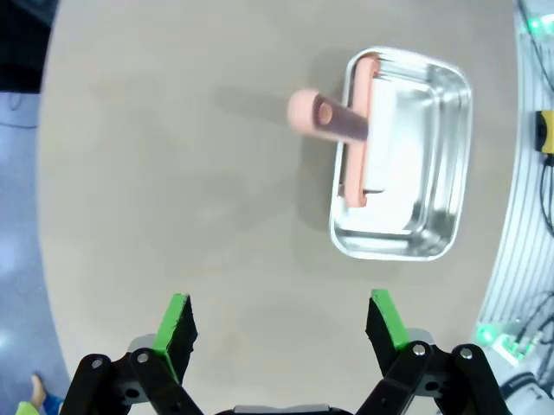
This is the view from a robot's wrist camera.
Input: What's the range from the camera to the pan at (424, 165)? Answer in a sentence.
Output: The distance between the camera and the pan at (424, 165) comes out to 31.0 cm.
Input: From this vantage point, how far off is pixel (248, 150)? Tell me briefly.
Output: The depth of pixel (248, 150) is 31.0 cm.
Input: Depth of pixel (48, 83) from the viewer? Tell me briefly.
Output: Looking through the camera, pixel (48, 83) is about 29.3 cm away.
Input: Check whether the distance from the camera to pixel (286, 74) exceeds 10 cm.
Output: Yes.
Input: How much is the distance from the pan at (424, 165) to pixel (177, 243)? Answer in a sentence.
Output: Going straight from the pan at (424, 165) to pixel (177, 243) covers 28.1 cm.
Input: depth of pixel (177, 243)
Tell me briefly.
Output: The camera sees pixel (177, 243) at a depth of 33.0 cm.
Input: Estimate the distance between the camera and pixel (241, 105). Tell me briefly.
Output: Along the camera's viewing axis, pixel (241, 105) is 30.2 cm out.
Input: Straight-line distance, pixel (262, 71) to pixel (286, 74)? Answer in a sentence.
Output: Measured point to point, pixel (262, 71) and pixel (286, 74) are 2.5 cm apart.
